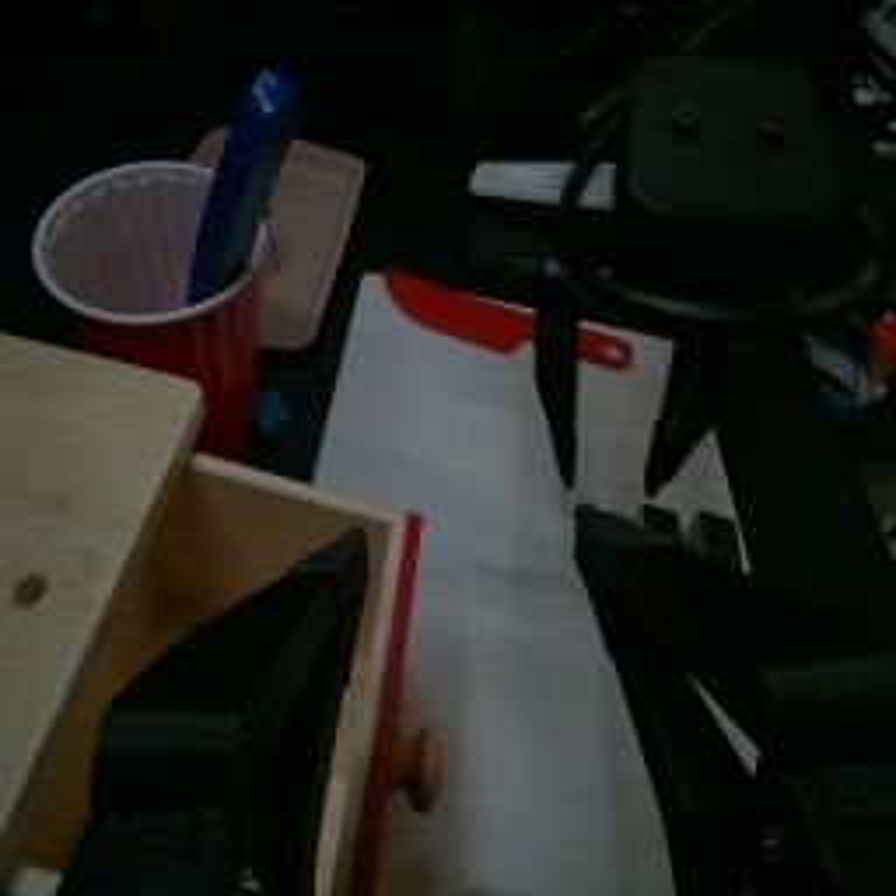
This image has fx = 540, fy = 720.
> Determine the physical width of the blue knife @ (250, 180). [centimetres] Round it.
Approximately 2 centimetres
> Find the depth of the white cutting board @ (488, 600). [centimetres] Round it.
Approximately 29 centimetres
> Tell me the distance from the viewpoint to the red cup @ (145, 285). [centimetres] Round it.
Approximately 29 centimetres
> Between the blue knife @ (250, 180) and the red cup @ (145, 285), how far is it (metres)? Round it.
Approximately 0.13 metres
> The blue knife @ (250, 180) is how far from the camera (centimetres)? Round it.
Approximately 20 centimetres
